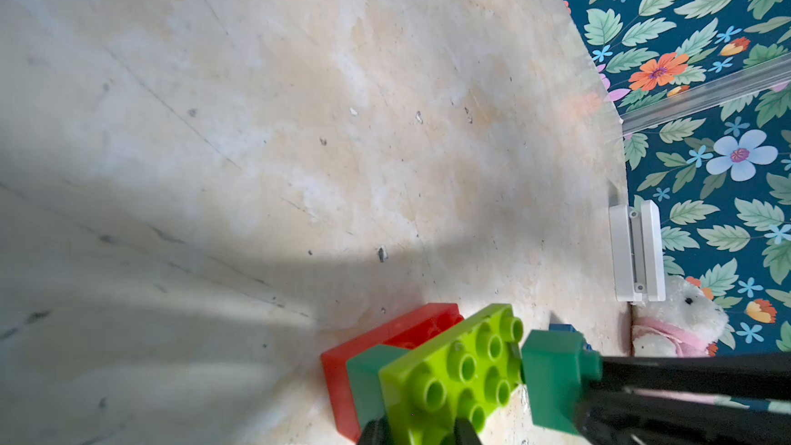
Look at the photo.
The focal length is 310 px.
Is the lime-green brick seen at (454, 388) located more than 40 millimeters to one side of the gripper's pointing line? Answer: No.
Sideways direction to move the gripper away from the dark-green small brick seen at (366, 379)? Answer: Right.
